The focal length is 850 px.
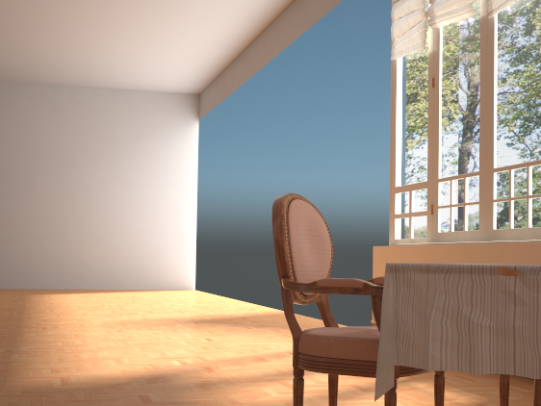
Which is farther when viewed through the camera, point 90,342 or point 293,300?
point 90,342

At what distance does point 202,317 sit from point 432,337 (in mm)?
7388

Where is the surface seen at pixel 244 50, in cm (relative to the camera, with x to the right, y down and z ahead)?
(-40, -242, 1363)

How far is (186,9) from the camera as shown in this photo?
454 inches

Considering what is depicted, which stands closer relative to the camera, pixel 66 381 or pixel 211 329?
pixel 66 381

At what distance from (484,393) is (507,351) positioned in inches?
84.6

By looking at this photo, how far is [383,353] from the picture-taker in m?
2.52

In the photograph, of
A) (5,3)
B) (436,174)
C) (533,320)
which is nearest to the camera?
(533,320)

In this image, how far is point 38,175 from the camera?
16.6m

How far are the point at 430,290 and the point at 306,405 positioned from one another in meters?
1.67

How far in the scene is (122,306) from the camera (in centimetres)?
1144

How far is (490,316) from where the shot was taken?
2388 mm

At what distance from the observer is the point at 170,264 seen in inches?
677

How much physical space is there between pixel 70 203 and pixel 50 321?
27.4 feet

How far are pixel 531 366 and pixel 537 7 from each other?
356 cm

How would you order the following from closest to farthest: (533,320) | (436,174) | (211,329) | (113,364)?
(533,320), (113,364), (436,174), (211,329)

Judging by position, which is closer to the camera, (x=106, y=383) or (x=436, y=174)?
(x=106, y=383)

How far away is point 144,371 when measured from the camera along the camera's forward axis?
16.6ft

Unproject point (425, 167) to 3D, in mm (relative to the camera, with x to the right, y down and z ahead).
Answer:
(1238, -281, 6821)

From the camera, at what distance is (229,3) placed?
11.2 m

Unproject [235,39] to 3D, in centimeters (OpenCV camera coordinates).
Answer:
(-53, -249, 1311)

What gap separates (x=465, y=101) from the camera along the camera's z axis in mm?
6199

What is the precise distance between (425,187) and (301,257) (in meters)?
3.90
